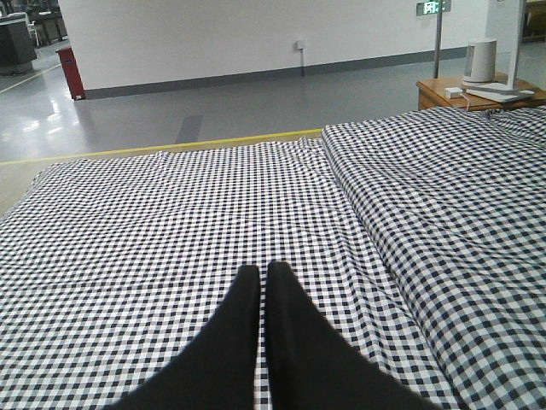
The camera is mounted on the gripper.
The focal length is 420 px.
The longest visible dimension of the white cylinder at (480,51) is 0.17 m.
